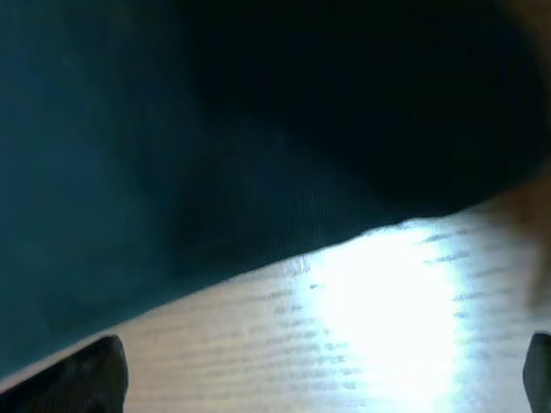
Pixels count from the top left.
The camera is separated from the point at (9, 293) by 6.5 inches.
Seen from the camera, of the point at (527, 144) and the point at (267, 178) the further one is the point at (267, 178).
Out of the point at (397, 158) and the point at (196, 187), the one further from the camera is the point at (196, 187).
